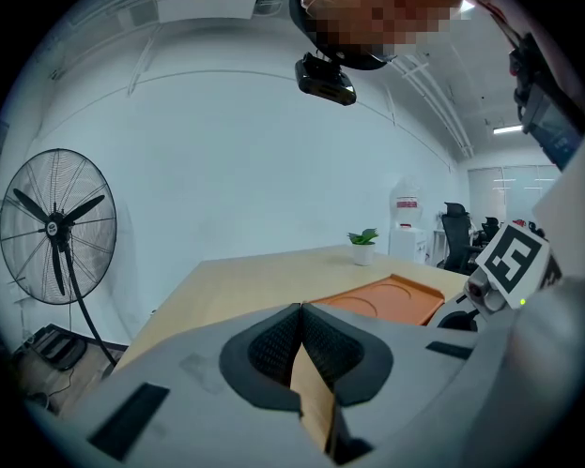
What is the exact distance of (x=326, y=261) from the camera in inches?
25.51

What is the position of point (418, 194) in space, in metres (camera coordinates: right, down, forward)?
(1.071, -0.342, 0.944)

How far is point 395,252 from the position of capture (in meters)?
1.111

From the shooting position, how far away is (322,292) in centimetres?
38.2

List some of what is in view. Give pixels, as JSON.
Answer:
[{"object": "pedestal fan", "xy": [56, 224]}]

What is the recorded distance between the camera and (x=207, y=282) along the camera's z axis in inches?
18.03

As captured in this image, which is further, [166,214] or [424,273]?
[166,214]

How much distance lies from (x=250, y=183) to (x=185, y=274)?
0.645 meters

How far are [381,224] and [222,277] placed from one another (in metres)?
1.261

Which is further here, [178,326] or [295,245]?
[295,245]

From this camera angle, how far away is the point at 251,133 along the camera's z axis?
72.8 centimetres

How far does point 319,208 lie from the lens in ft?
3.029

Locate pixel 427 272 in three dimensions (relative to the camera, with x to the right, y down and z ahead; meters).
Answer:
(0.506, 0.145, 0.396)

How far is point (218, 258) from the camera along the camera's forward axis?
75.2cm

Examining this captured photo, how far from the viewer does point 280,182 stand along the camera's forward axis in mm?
821

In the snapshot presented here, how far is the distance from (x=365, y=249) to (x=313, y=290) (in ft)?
0.964

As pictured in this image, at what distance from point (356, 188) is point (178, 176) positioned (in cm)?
117.3
